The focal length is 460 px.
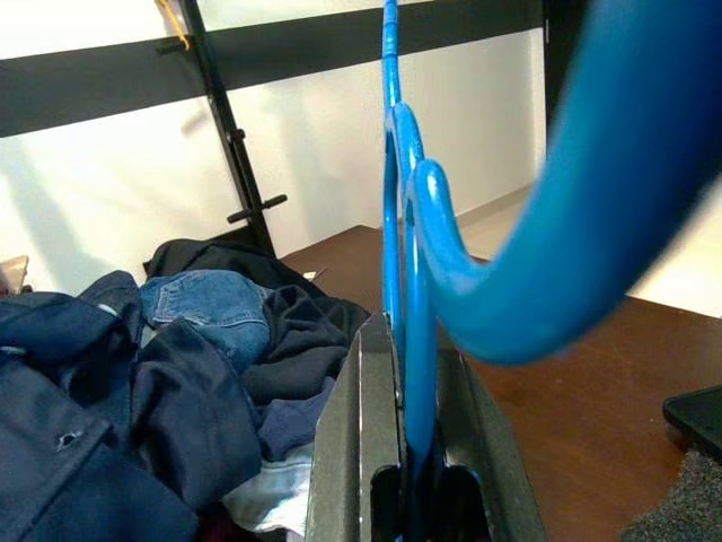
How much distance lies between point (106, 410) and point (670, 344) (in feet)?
1.571

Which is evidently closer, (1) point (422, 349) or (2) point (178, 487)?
(1) point (422, 349)

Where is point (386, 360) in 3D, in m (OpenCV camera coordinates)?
(0.004, 0.017, 0.082)

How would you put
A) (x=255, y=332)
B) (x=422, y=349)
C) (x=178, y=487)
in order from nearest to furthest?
(x=422, y=349) < (x=178, y=487) < (x=255, y=332)

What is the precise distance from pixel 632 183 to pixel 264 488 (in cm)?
26.6

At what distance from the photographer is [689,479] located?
0.297m

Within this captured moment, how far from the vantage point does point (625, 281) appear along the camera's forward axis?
0.037 m

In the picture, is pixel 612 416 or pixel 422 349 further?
pixel 612 416

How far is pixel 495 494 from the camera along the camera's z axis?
0.063 meters

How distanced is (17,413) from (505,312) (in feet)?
0.851

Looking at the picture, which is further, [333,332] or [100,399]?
[333,332]

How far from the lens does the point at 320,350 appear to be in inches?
13.61

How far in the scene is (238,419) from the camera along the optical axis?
25.1cm

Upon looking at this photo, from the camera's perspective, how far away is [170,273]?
432 millimetres

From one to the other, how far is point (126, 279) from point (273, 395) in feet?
0.517

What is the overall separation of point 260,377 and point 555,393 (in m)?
0.279

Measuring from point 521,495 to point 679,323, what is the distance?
0.508 meters

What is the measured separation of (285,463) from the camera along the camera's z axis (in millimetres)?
259

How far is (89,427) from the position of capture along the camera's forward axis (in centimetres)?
22.3

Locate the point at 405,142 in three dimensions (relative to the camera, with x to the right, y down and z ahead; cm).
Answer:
(0.8, -2.2, 8.4)

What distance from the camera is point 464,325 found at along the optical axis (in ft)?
0.157

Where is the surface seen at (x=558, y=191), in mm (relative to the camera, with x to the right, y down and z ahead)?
(16, -6, 37)

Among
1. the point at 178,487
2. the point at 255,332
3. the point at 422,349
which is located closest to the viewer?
the point at 422,349
